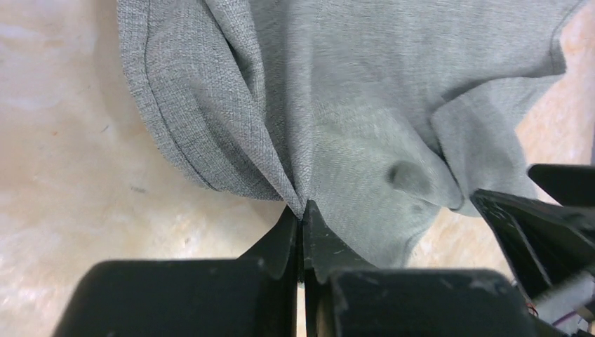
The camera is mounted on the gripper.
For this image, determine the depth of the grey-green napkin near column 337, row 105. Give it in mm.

About 182 millimeters

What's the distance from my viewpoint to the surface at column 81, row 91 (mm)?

About 130 millimeters

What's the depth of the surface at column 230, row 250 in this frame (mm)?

About 186 millimeters

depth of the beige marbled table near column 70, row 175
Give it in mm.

About 136 millimeters

